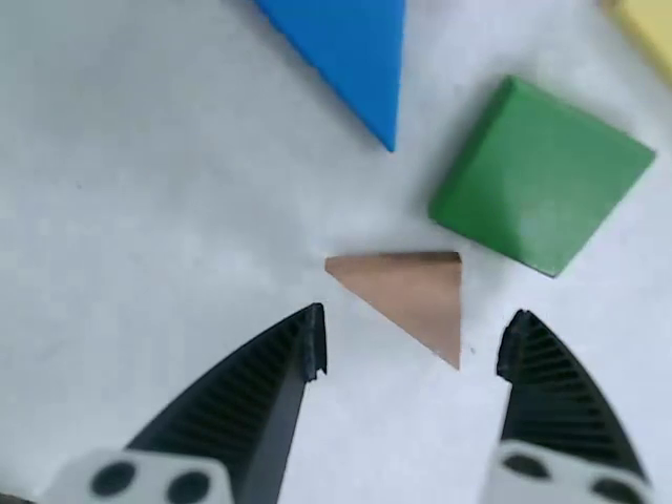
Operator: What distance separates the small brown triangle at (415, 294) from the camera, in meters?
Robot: 0.130 m
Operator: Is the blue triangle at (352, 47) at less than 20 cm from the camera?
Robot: Yep
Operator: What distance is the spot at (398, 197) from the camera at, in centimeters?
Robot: 12.2 cm
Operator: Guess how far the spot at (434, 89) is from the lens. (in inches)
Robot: 4.3 in
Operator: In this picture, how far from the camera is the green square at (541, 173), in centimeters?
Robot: 10.9 cm
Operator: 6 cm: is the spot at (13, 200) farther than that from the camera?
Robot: Yep
